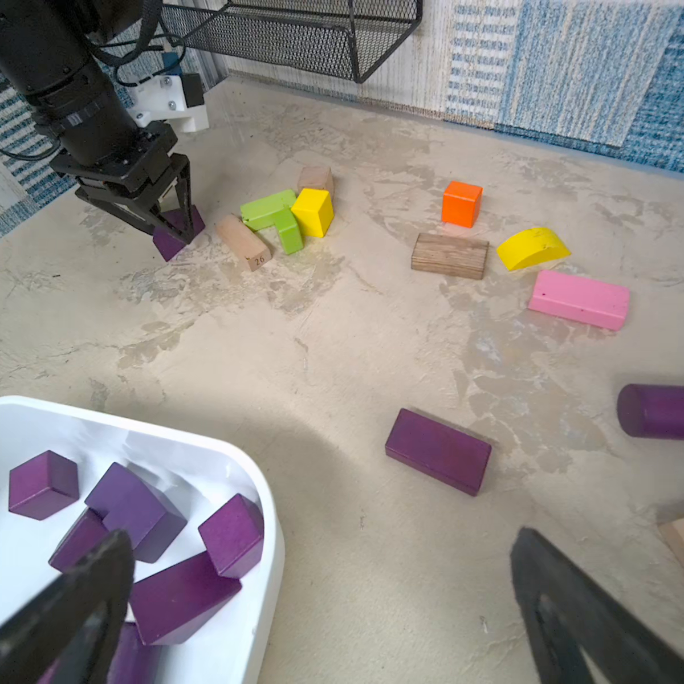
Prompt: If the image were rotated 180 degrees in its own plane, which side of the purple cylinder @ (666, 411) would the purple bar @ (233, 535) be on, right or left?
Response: right

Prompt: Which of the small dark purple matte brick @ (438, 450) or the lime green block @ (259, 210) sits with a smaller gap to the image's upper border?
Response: the lime green block

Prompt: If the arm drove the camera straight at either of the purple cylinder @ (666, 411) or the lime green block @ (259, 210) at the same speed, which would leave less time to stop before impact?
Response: the purple cylinder

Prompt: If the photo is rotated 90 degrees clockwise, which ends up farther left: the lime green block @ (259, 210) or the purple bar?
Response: the purple bar

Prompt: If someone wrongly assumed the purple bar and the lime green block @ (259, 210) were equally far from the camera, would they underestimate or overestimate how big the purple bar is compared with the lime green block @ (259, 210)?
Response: overestimate

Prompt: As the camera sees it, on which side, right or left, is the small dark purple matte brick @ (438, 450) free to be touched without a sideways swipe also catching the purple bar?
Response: right

